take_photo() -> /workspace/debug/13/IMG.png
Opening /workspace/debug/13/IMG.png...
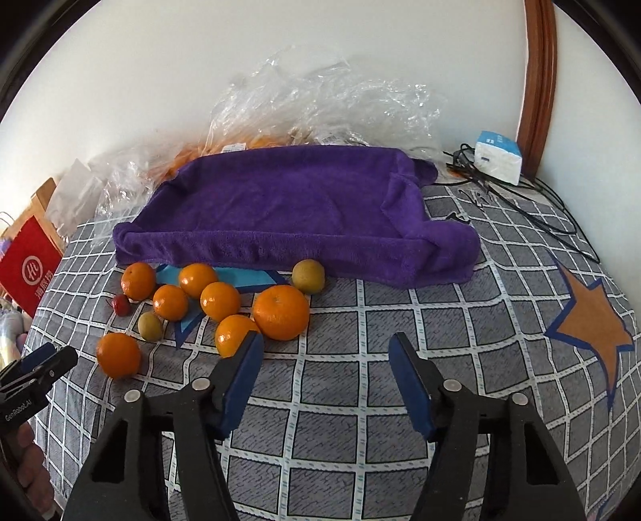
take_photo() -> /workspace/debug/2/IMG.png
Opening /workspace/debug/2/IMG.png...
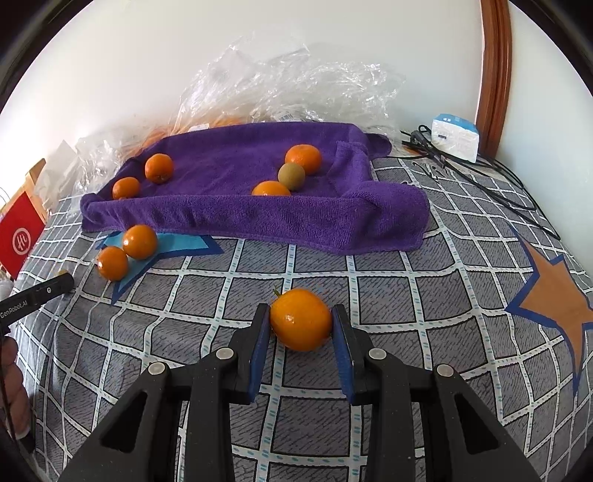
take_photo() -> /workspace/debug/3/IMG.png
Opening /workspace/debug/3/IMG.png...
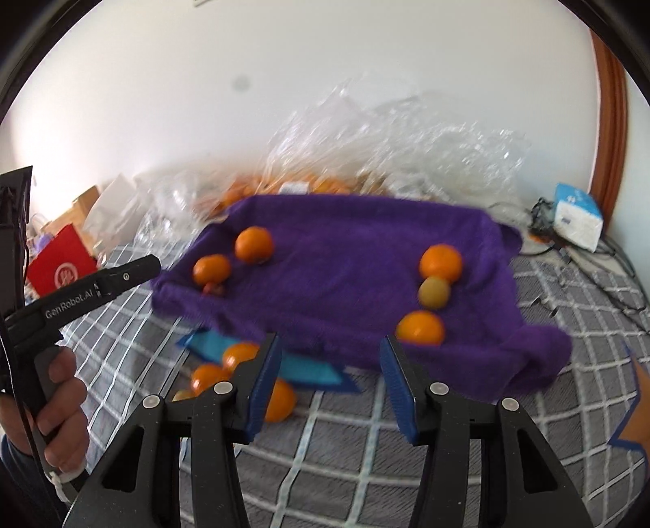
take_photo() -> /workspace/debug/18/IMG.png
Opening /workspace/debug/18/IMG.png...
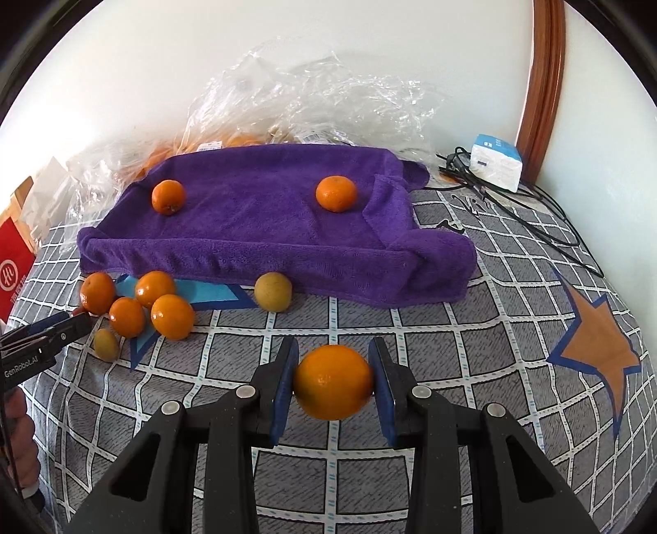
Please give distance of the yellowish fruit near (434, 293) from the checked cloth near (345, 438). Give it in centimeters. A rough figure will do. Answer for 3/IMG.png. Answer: 13
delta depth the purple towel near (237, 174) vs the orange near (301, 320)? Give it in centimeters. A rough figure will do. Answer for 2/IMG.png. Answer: 15
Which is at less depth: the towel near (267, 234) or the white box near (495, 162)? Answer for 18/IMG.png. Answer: towel
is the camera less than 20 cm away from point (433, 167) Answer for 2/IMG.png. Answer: No.
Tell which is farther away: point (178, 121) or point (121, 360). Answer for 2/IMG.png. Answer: point (178, 121)
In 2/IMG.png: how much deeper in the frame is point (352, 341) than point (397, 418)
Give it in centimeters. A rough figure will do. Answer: 4
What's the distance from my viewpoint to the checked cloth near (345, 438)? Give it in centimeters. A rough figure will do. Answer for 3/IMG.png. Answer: 14
